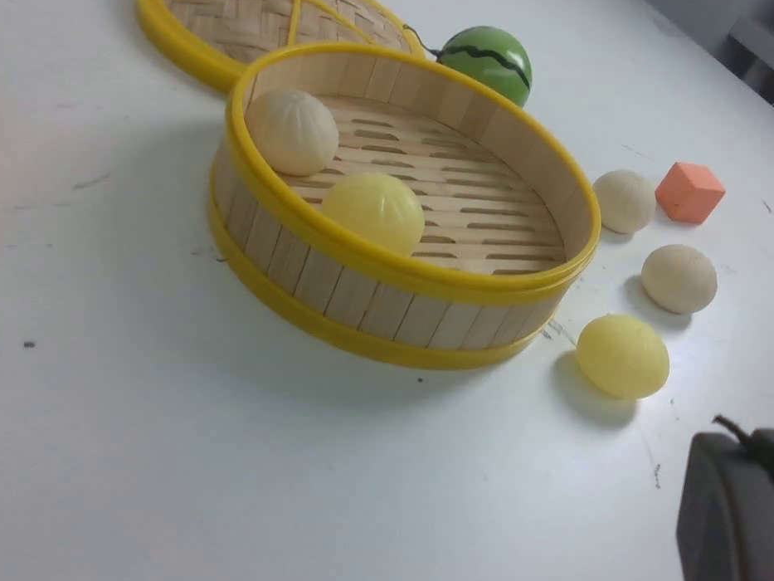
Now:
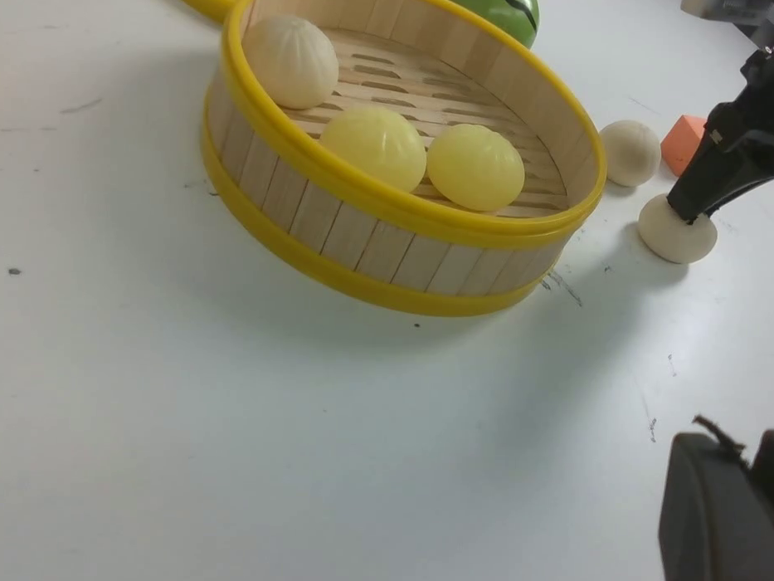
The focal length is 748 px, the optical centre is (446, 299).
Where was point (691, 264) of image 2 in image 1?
[694, 313]
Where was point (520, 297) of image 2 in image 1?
[521, 348]
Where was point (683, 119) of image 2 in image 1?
[676, 166]
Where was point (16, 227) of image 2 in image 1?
[31, 301]
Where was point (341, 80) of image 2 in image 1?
[342, 145]
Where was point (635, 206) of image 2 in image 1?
[635, 257]
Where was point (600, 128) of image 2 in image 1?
[593, 181]
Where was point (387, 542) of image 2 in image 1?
out of view
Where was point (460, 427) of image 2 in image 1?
[464, 482]
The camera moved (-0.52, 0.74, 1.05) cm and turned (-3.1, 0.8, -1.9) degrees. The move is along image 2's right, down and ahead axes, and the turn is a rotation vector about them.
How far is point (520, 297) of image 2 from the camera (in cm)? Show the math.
In image 1: (521, 348)
Lens distortion: small
Without the rotation = (521, 348) rotated by (3.1, -0.8, 1.9) degrees = (509, 310)
Disparity in y = 310 - 297 = 13 px
Pixels from centre = 310 - 299 = 11 px
Depth = (focal length * move down - pixels from centre * move ahead) / disparity = (748 * 0.74 - 11 * 1.05) / 13 = (553.52 - 11.55) / 13 = 541.97 / 13 = 41.7 cm
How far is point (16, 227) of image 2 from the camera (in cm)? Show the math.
In image 1: (31, 301)
Lens distortion: small
Without the rotation = (31, 301) rotated by (3.1, -0.8, 1.9) degrees = (17, 246)
Disparity in y = 246 - 227 = 19 px
Pixels from centre = 246 - 299 = -53 px
Depth = (focal length * move down - pixels from centre * move ahead) / disparity = (748 * 0.74 - (-53) * 1.05) / 19 = (553.52 - (-55.65)) / 19 = 609.17 / 19 = 32.1 cm
